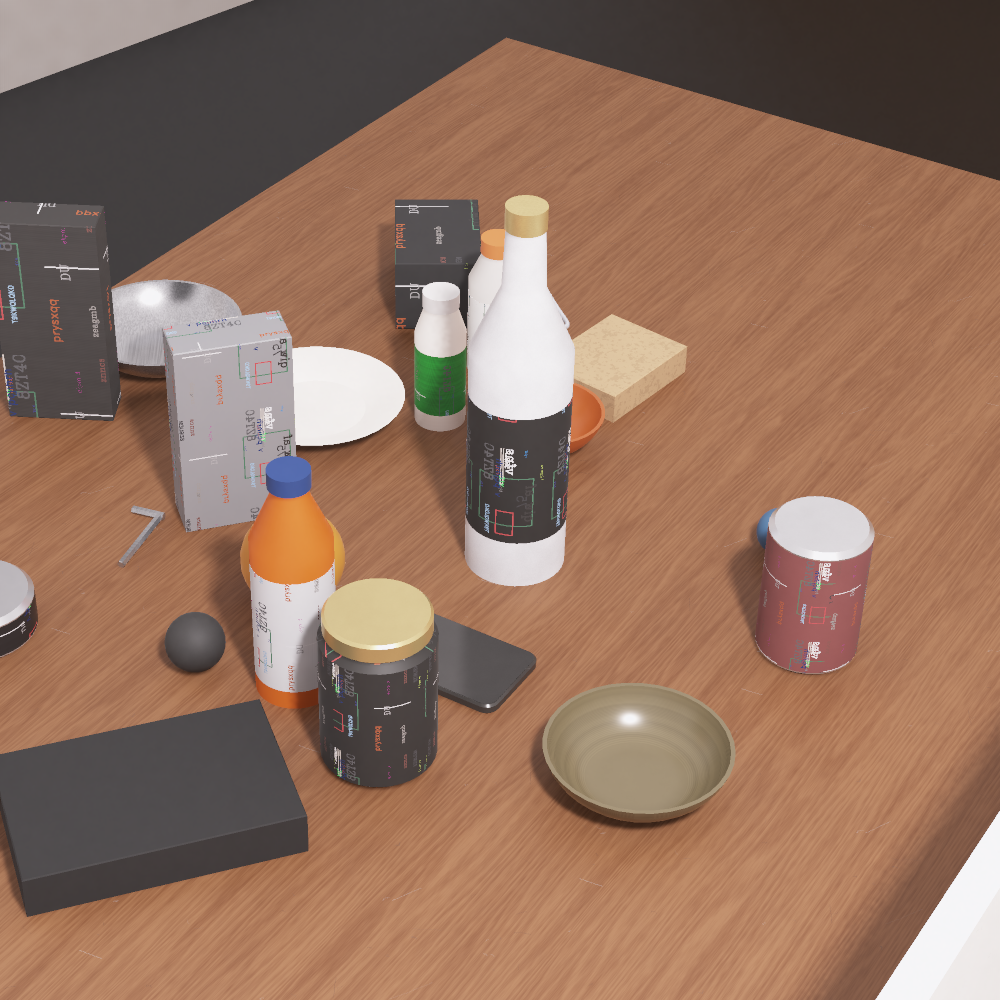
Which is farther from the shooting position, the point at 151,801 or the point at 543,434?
the point at 543,434

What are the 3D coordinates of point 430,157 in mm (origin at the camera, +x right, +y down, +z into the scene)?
(-70, -343, 2209)

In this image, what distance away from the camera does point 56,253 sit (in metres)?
1.724

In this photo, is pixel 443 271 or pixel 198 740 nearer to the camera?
pixel 198 740

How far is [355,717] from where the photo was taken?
143.1 cm

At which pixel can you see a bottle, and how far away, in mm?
(289, 584), 1469 mm

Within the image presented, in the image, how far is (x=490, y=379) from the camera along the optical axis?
155.2 centimetres

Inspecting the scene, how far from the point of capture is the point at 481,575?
165.7 cm

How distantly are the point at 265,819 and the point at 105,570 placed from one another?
1.086 feet

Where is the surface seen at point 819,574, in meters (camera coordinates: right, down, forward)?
(0.220, 0.051, 1.519)

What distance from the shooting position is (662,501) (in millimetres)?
1744

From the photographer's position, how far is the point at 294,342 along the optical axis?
1921mm

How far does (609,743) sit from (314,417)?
454 millimetres

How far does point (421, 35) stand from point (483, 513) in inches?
125.57

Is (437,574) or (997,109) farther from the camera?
(997,109)

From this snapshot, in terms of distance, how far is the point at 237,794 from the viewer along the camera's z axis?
141.7 centimetres

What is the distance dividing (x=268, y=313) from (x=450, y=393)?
0.205 metres

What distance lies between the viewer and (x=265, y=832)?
1.399 m
